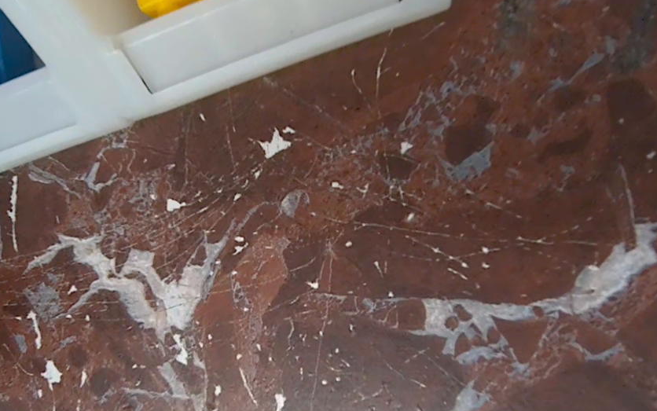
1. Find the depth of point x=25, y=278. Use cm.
Roughly 23.8cm.
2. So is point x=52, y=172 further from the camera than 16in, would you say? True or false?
False
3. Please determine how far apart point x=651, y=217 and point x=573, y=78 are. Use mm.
Looks like 53mm.
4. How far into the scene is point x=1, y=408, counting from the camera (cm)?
Point x=1, y=408 sits about 24.0cm away.
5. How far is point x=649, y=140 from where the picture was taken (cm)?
Roughly 19.0cm from the viewpoint.
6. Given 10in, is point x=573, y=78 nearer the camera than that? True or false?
True
